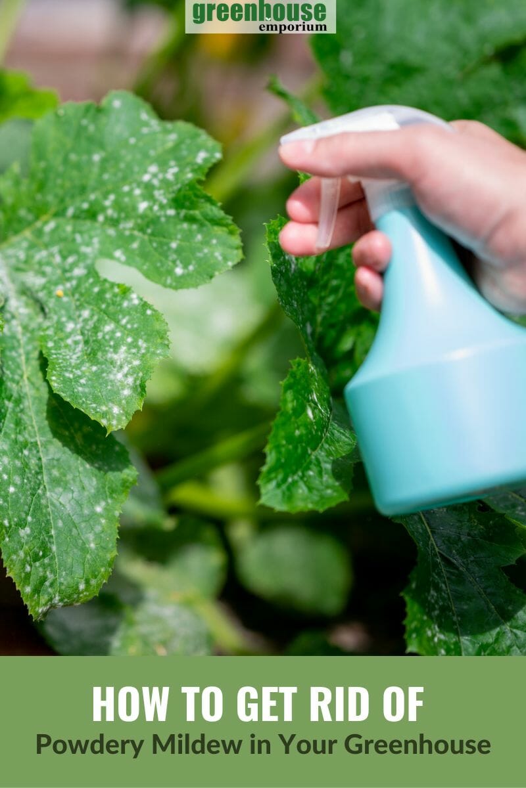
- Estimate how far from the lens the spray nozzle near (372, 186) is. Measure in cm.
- 54.4 cm
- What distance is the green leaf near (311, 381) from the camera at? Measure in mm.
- 588 mm
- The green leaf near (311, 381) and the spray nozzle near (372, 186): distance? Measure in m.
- 0.104 m
